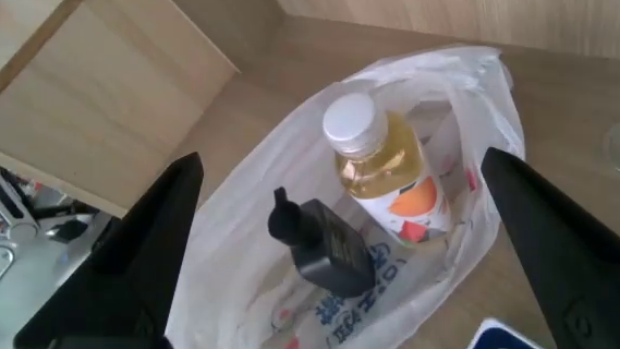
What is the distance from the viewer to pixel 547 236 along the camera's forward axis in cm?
8.3

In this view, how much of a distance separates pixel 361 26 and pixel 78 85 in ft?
1.45

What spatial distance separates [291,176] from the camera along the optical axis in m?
0.34

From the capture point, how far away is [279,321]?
36.9 centimetres

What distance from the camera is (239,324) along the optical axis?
377 mm

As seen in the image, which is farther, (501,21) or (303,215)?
(501,21)

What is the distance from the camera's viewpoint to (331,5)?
0.57 meters

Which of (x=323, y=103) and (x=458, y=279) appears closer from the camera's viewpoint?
(x=458, y=279)

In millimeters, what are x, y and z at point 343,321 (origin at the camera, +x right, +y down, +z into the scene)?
(34, 146, 348)

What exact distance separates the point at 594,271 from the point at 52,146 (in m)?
0.65

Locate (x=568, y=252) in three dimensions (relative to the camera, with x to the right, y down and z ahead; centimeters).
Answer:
(5.7, 1.7, 7.6)

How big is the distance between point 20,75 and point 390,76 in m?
0.50

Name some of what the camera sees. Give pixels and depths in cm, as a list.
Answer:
- pump bottle (329, 248): 28.4 cm
- bag (236, 280): 38.1 cm
- drink bottle (384, 172): 24.3 cm

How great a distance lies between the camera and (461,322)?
0.30 meters

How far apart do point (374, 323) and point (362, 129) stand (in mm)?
177

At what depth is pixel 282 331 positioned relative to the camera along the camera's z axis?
1.190 ft

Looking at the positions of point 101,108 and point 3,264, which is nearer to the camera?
point 101,108

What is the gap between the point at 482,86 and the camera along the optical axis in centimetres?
27.0
